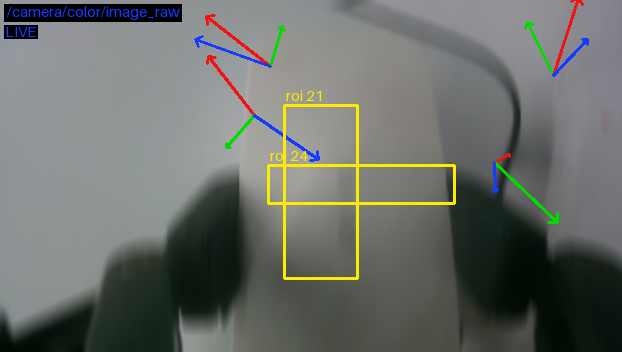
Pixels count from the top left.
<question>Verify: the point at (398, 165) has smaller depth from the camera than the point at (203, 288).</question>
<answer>nope</answer>
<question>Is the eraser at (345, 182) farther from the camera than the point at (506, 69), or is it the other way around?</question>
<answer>the point at (506, 69)</answer>
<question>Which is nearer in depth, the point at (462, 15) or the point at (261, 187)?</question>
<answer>the point at (261, 187)</answer>
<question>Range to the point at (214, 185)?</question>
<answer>9.1 cm</answer>
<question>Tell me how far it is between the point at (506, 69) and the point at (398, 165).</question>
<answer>13.6 cm</answer>
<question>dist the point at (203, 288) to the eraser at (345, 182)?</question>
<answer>4.4 cm</answer>
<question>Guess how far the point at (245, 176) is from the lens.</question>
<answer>8.9 cm</answer>
